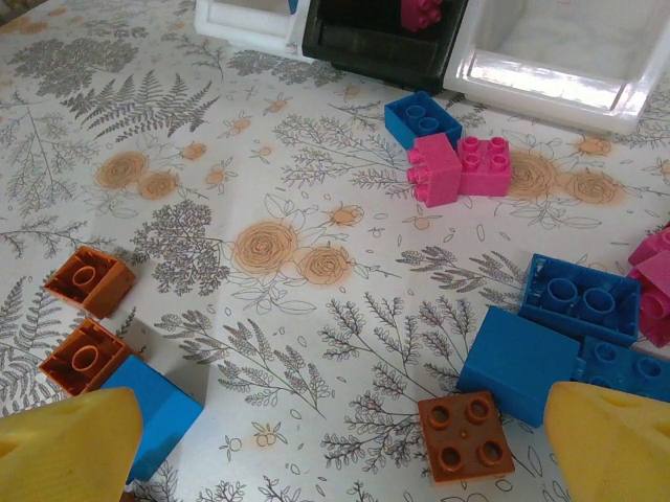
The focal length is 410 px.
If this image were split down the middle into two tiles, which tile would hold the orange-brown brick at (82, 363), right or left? left
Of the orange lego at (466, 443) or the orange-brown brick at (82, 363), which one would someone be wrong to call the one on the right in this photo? the orange-brown brick
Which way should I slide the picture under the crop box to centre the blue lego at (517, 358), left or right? left
